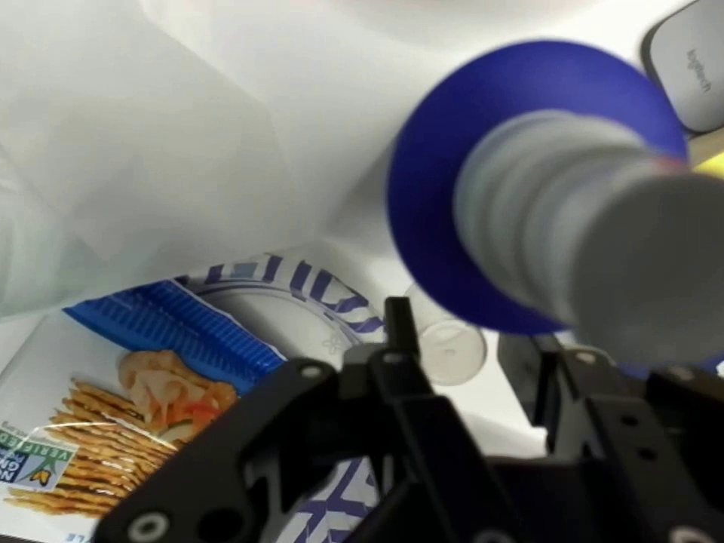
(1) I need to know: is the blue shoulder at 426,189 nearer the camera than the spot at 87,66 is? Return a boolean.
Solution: true
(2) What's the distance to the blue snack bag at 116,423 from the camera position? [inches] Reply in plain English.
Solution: The camera is separated from the blue snack bag at 116,423 by 7.5 in.
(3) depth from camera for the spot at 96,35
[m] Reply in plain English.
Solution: The spot at 96,35 appears at a camera distance of 0.205 m.
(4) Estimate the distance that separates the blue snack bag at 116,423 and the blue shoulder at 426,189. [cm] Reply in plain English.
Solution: Going straight from the blue snack bag at 116,423 to the blue shoulder at 426,189 covers 15.1 cm.
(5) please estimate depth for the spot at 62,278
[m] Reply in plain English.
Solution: The distance from the camera to the spot at 62,278 is 0.192 m.
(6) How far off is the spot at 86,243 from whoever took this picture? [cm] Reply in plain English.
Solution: Seen from the camera, the spot at 86,243 lies at a depth of 18.2 cm.
